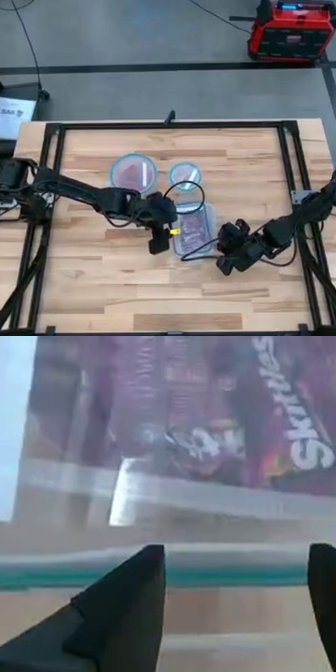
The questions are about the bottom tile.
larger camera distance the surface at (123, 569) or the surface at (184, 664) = the surface at (184, 664)
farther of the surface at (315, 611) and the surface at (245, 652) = the surface at (245, 652)
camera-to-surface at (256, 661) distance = 0.175 metres
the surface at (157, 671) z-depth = 0.173 metres
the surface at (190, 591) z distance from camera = 0.181 metres
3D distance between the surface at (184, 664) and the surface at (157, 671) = 0.010 metres
